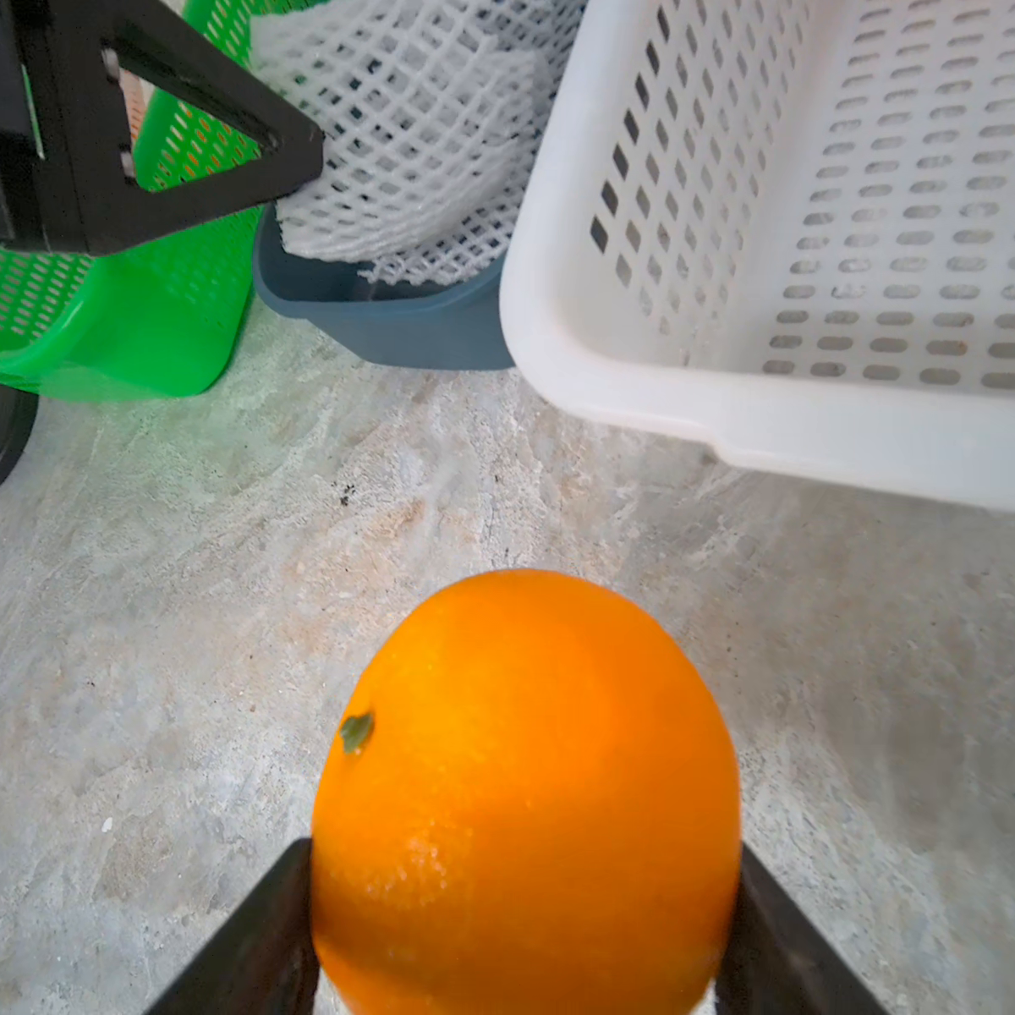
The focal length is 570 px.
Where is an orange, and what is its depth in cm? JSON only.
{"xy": [527, 819], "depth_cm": 7.3}
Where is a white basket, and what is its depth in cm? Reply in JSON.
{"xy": [933, 248], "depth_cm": 19.3}
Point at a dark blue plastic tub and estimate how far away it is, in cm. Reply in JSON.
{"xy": [403, 326], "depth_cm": 23.0}
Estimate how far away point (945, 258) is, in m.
0.191
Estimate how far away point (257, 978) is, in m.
0.068
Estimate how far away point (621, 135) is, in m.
0.157
